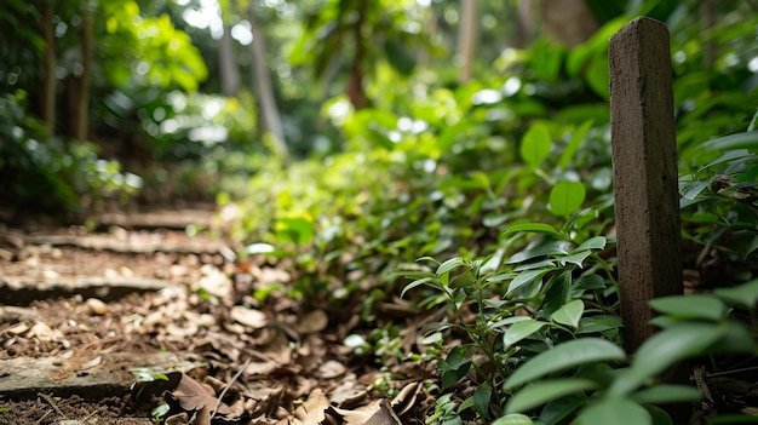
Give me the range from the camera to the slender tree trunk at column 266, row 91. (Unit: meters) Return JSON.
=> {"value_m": 4.37}
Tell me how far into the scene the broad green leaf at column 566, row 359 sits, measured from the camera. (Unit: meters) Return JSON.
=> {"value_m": 0.50}
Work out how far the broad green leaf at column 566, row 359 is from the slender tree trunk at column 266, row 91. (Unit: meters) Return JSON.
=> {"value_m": 4.19}
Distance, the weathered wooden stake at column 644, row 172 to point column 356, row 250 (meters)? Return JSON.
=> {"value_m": 0.81}
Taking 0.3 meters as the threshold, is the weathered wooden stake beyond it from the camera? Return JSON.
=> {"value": true}
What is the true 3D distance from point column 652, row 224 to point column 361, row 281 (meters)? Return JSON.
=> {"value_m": 0.71}
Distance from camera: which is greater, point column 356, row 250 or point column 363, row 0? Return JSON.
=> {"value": "point column 363, row 0"}
